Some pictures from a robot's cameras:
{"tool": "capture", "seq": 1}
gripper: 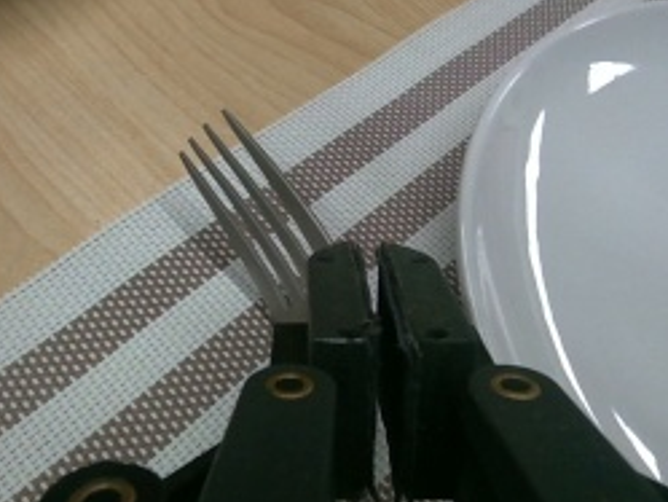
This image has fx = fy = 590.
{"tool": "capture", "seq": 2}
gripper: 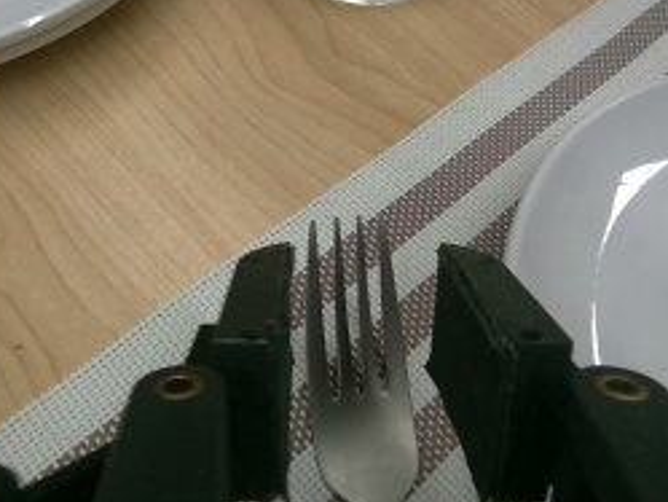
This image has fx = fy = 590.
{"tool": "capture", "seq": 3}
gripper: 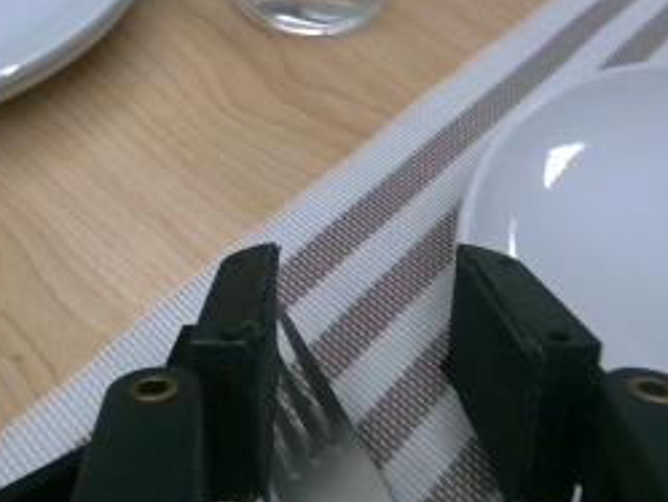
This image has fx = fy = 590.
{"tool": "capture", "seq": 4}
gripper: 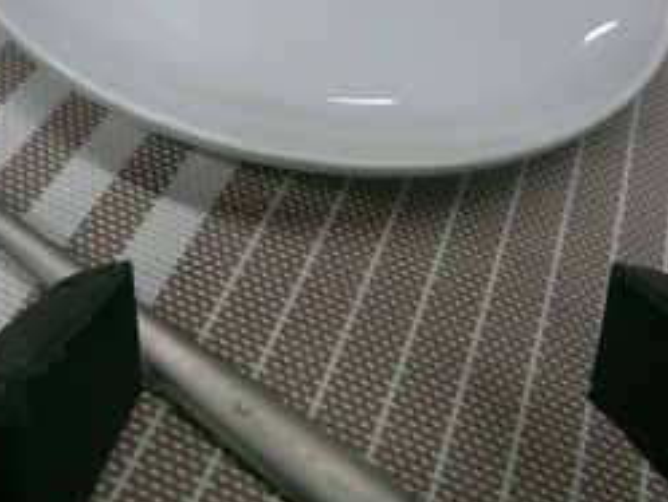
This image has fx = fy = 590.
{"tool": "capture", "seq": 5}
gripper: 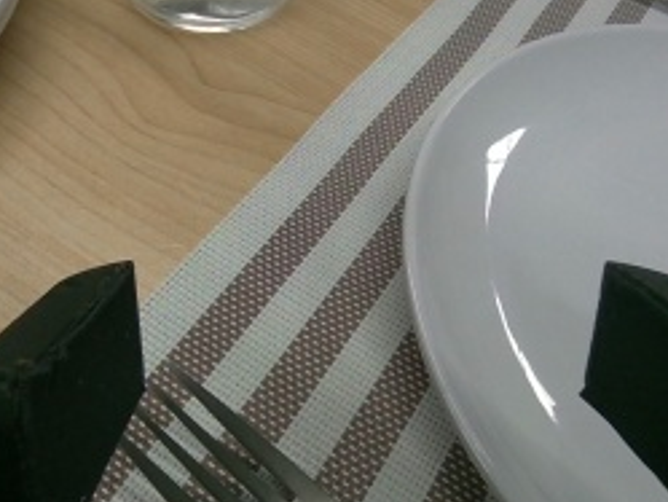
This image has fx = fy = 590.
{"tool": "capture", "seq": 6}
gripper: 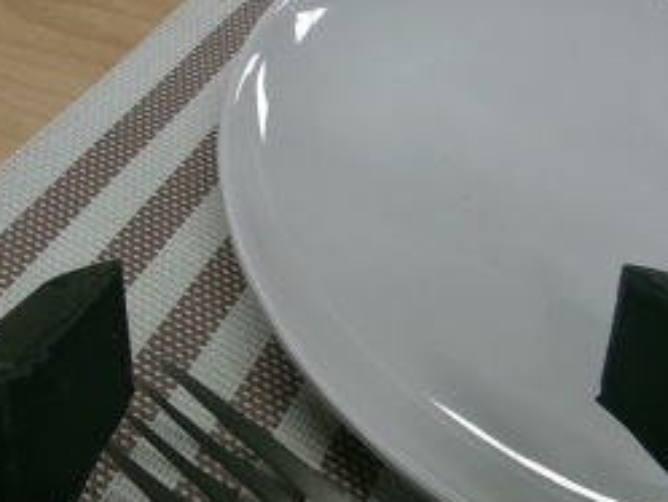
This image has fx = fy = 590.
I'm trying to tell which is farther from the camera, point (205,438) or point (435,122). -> Point (435,122).
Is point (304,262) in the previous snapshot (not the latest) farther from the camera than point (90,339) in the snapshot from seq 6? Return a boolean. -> True
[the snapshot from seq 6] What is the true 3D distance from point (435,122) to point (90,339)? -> 12.0 cm.
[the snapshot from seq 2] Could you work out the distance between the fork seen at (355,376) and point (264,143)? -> 8.0 cm.
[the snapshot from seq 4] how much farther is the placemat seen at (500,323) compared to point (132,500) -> 2.8 cm.
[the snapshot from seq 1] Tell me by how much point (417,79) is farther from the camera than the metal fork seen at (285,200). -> 3.0 cm.
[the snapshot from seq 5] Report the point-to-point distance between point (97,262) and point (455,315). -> 9.3 cm.
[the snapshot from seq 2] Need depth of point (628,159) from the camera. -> 16.9 cm.
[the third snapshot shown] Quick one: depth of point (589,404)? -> 7.4 cm.
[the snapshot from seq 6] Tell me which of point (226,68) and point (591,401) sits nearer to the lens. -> Point (591,401).
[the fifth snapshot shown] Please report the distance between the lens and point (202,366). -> 14.0 cm.
